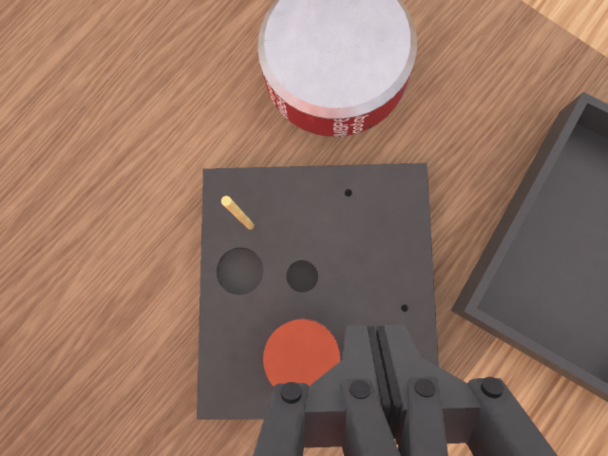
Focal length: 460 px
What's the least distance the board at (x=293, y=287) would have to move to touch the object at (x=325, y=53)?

~1.9 cm

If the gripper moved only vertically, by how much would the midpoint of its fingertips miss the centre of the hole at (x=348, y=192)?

~7.1 cm

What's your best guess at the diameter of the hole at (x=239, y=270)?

~2.6 cm

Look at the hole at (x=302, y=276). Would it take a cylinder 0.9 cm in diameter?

yep

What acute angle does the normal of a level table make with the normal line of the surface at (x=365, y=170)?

~1°

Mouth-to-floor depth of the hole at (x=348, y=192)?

~0.7 cm

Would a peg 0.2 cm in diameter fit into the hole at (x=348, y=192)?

yep

